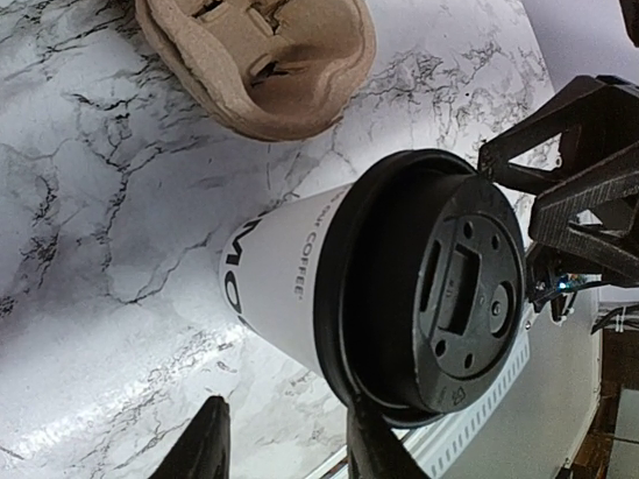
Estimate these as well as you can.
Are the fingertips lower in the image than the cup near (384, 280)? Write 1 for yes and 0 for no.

1

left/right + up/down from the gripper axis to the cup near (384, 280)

right: 0.9 in / up: 1.2 in

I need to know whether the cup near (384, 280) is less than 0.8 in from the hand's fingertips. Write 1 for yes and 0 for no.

0

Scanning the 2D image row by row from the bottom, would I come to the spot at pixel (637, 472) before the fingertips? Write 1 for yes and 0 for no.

1

